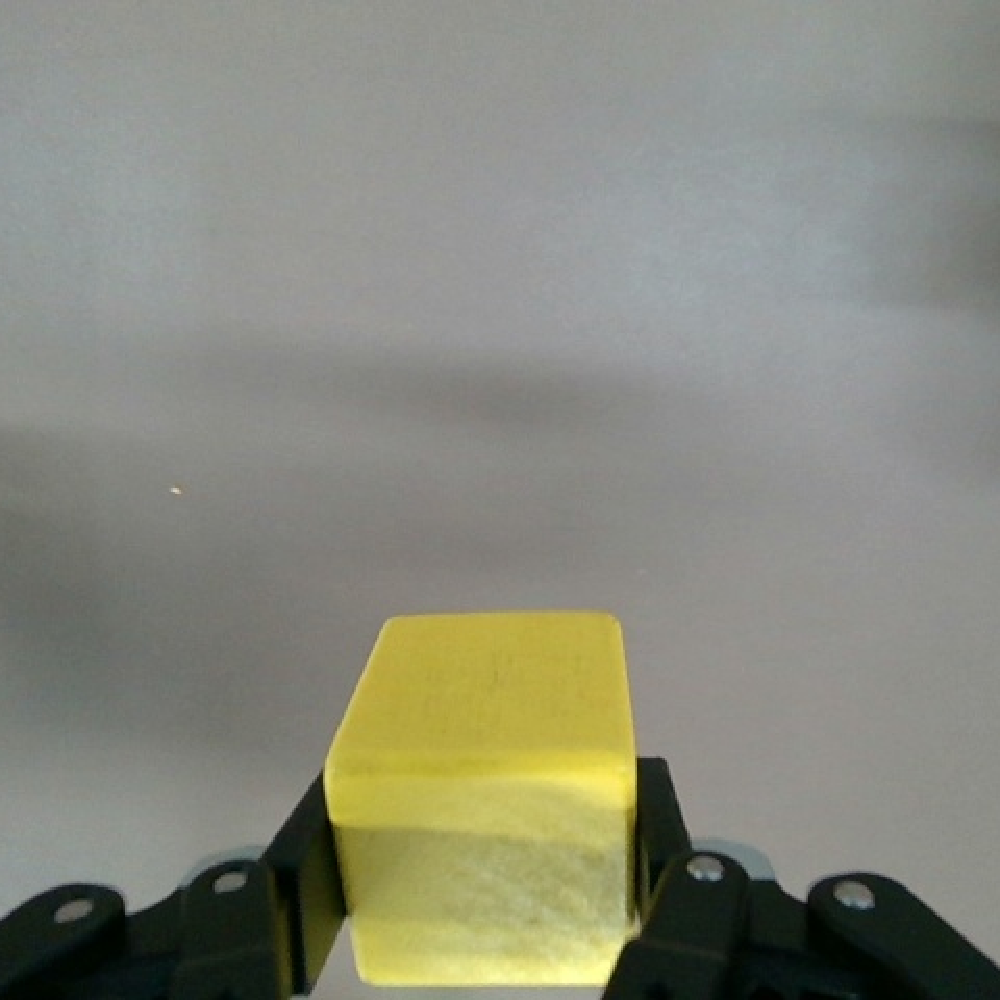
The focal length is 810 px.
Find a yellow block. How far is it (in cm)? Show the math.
Pixel: (480, 771)
Edge pixels: (328, 798), (634, 798)
Size in the image = 634 − 328 = 306 px
Physical size ≈ 4.7 cm
Depth = focal length × physical size ÷ size in the image = 810 × 4.7 ÷ 306 = 12.4 cm
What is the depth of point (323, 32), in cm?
46.7
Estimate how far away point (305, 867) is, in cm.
12.1
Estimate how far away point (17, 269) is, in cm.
51.4
